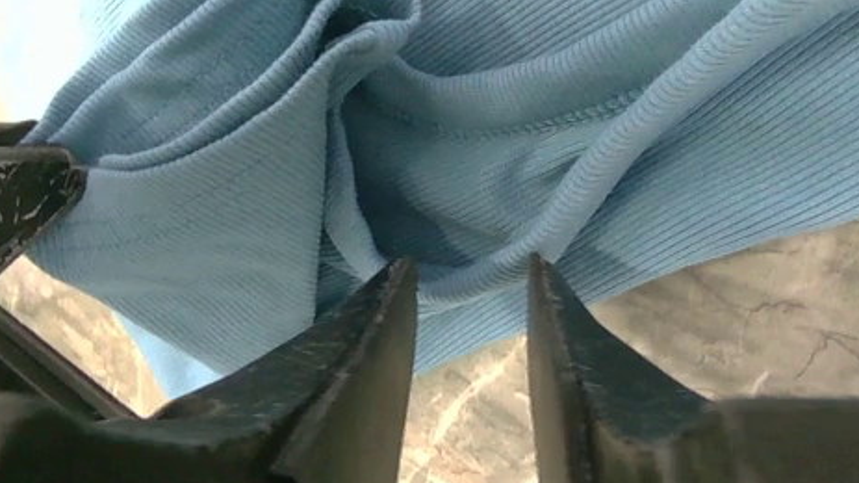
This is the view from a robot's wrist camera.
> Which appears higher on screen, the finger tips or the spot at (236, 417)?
the finger tips
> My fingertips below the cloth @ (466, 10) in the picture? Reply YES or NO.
YES
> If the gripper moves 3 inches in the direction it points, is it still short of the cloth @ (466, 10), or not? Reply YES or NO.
NO
